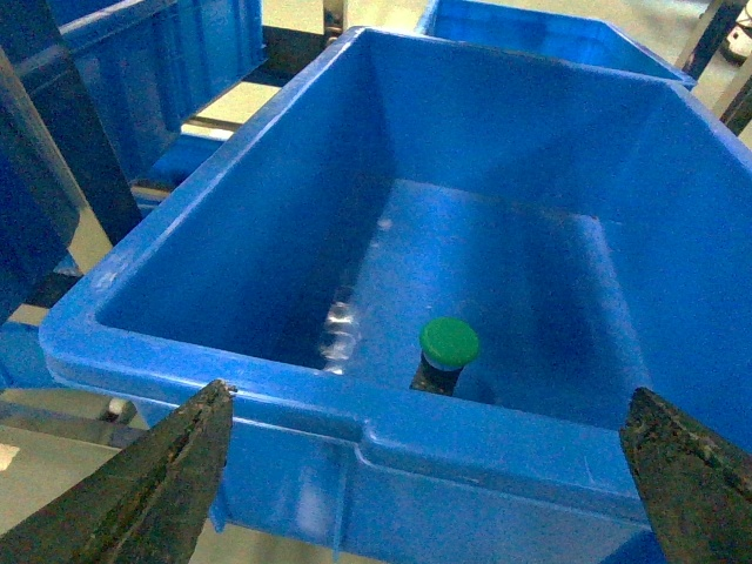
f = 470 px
Moving forward 10 in along where it's aimed, does the hand stay short of the green button at (x=450, y=343)?

no

State whether the green button at (x=450, y=343) appears left or right of the gripper.

right

